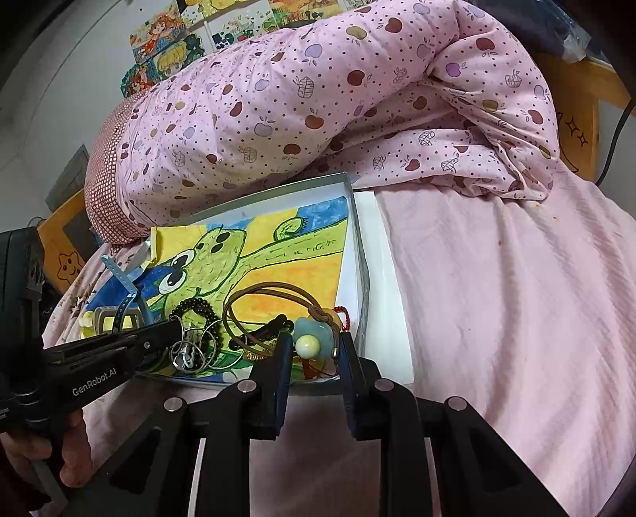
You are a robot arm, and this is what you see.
The depth of point column 418, row 199 is 253 millimeters.
Between point column 364, row 420 and point column 299, row 230, the one that comes first in depth is point column 364, row 420.
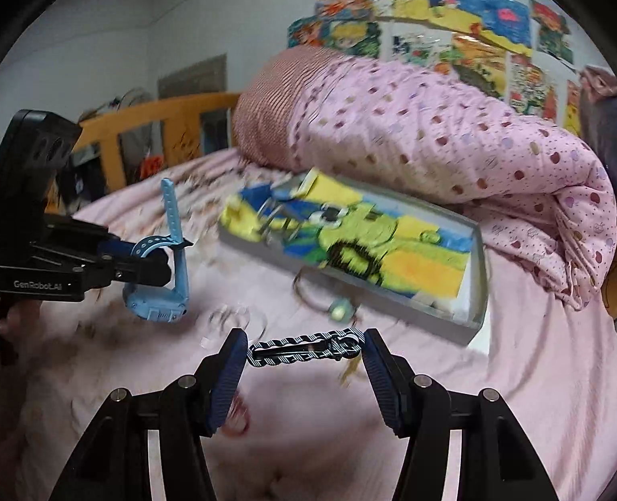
The depth of point column 170, row 137 is 535 millimeters.
Between point column 163, row 270 and point column 226, row 144, the one that comes first in depth is point column 163, row 270.
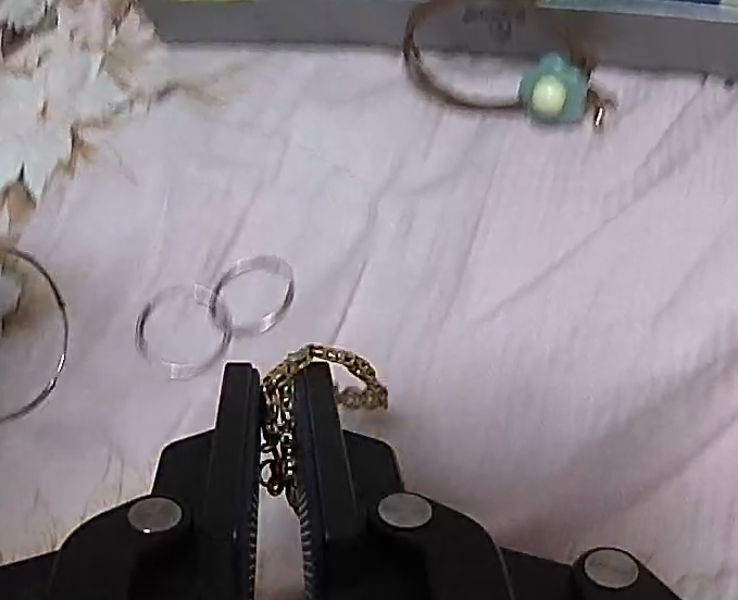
The depth of point column 723, row 548 is 138 millimeters.
Between point column 135, row 62 and point column 285, row 283, the one that comes first in depth is point column 285, row 283.
